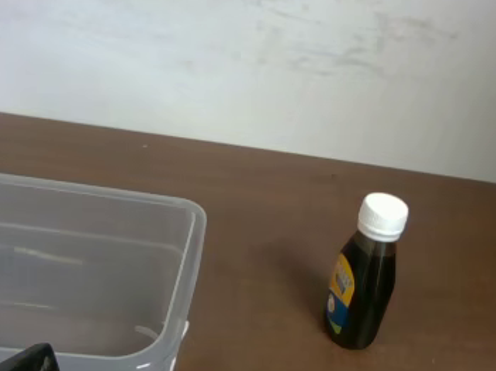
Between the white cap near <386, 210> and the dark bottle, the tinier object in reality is the white cap.
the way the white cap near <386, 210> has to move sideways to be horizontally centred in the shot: left.
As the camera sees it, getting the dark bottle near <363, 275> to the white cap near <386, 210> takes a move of 12mm to the right, 44mm up and 14mm back.
